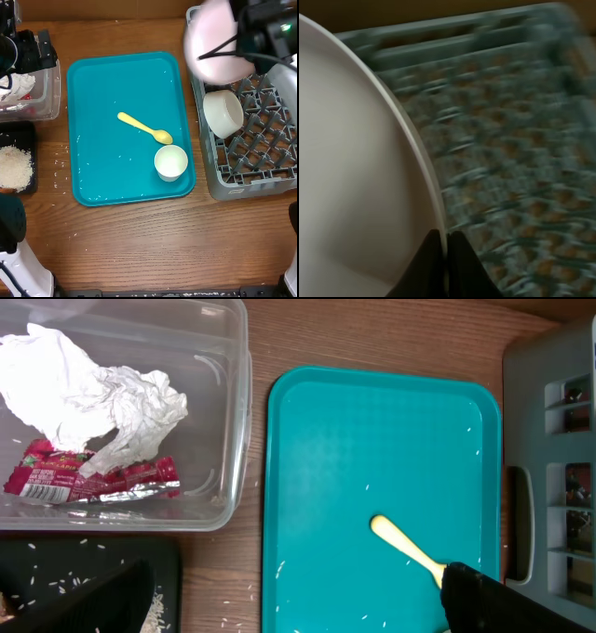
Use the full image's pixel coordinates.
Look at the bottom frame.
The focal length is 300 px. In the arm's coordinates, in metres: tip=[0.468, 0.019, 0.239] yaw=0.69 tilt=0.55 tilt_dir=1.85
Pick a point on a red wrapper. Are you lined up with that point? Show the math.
Red wrapper: pixel (93, 480)
Where the gripper would land: (245, 506)
Offset right in the picture ≈ -0.136 m
Offset up in the picture ≈ 0.027 m
Picture right, in the arm's axes = (cos(yaw), sin(yaw)) = (cos(0.69), sin(0.69)) = (0.771, 0.637)
Picture up, in the arm's axes = (-sin(yaw), cos(yaw)) = (-0.637, 0.771)
Move = offset right · picture right + offset up · picture up = -0.136 · (0.771, 0.637) + 0.027 · (-0.637, 0.771) = (-0.122, -0.066) m
Target = tip + move = (0.468, 0.019) + (-0.122, -0.066) = (0.346, -0.047) m
Distance to move = √((-0.122)² + (-0.066)²) = 0.139 m
Lined up (within 0.02 m)? 0.139 ≥ 0.02, so no
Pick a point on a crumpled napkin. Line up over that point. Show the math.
Crumpled napkin: pixel (93, 396)
Where the gripper would land: (245, 506)
Offset right in the picture ≈ -0.140 m
Offset up in the picture ≈ 0.102 m
Picture right, in the arm's axes = (cos(yaw), sin(yaw)) = (cos(0.69), sin(0.69)) = (0.771, 0.637)
Picture up, in the arm's axes = (-sin(yaw), cos(yaw)) = (-0.637, 0.771)
Move = offset right · picture right + offset up · picture up = -0.140 · (0.771, 0.637) + 0.102 · (-0.637, 0.771) = (-0.173, -0.011) m
Target = tip + move = (0.468, 0.019) + (-0.173, -0.011) = (0.295, 0.008) m
Distance to move = √((-0.173)² + (-0.011)²) = 0.173 m
Lined up already (within 0.02 m)? 0.173 ≥ 0.02, so no
